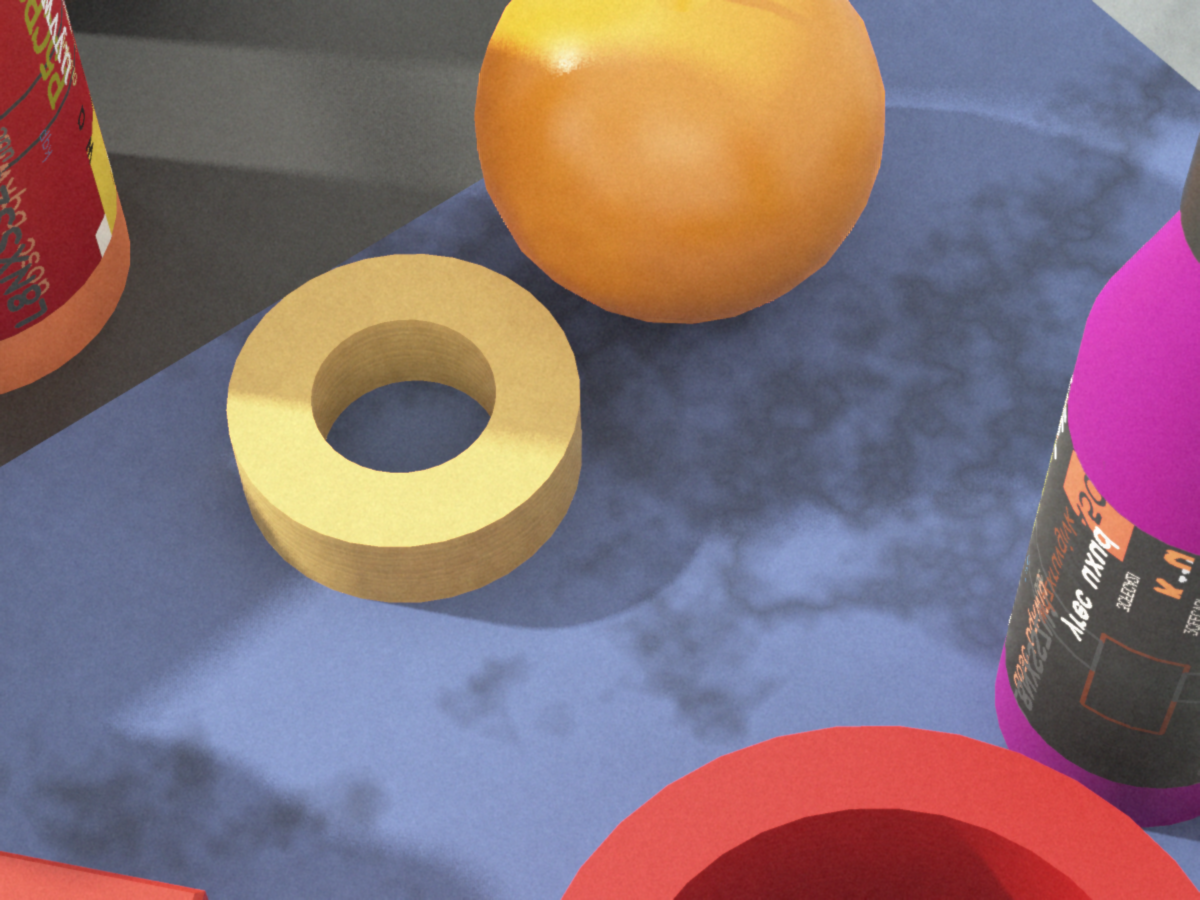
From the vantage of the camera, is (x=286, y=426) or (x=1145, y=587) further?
(x=286, y=426)

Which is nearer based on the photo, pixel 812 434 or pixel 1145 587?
pixel 1145 587

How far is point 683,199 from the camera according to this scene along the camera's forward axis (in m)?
0.41

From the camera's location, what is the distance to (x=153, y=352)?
1.511 ft

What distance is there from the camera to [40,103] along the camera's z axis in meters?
0.41

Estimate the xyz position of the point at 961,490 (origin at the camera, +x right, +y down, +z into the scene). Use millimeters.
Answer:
(64, 7, 442)

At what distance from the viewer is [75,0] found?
508 millimetres

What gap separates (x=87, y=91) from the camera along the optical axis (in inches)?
17.22

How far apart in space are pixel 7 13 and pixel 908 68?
18.5cm

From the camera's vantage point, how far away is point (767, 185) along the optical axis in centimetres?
41.5

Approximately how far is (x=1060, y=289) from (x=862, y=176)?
0.06 meters

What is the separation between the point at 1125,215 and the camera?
1.556ft

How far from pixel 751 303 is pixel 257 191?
0.345ft

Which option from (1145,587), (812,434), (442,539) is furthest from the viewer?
(812,434)

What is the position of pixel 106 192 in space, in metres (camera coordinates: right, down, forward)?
(-0.089, -0.046, 0.451)

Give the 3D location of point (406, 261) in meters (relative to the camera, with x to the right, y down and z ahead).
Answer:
(-0.035, -0.034, 0.447)

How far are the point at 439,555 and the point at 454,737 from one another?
0.03 meters

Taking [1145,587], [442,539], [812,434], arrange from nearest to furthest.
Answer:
[1145,587], [442,539], [812,434]

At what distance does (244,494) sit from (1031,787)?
157 mm

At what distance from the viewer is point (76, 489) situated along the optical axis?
44.4 centimetres

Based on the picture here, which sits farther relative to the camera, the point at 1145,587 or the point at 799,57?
the point at 799,57

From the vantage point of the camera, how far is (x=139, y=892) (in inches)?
14.40

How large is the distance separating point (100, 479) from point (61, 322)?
3.0 centimetres
